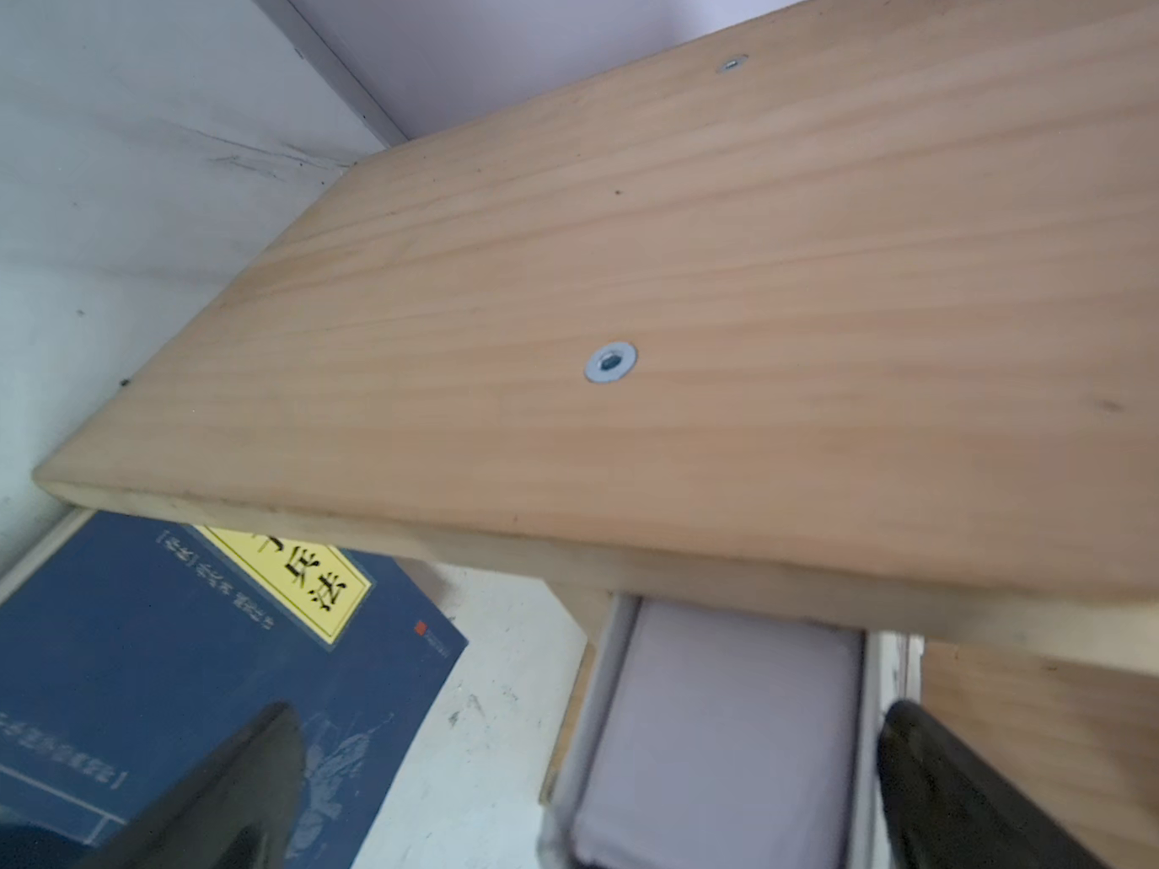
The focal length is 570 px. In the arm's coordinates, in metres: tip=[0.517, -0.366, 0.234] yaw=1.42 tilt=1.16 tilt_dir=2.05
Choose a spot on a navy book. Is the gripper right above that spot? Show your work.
Navy book: pixel (149, 628)
Where the gripper would land: (64, 616)
Gap right in the image ≈ 0.024 m
Gap up in the image ≈ -0.009 m
Image right, in the arm's axes = (cos(yaw), sin(yaw)) = (cos(1.42), sin(1.42)) = (0.150, 0.989)
Image up, in the arm's axes = (-sin(yaw), cos(yaw)) = (-0.989, 0.150)
Move = gap right * image right + gap up * image up = 0.024 * (0.150, 0.989) + (-0.009) * (-0.989, 0.150) = (0.013, 0.022) m
Target = tip + move = (0.517, -0.366) + (0.013, 0.022) = (0.530, -0.344) m
Length of the move = sqrt(0.013^2 + 0.022^2) = 0.026 m
Lined up (within 0.02 m)? 0.026 >= 0.02, so no
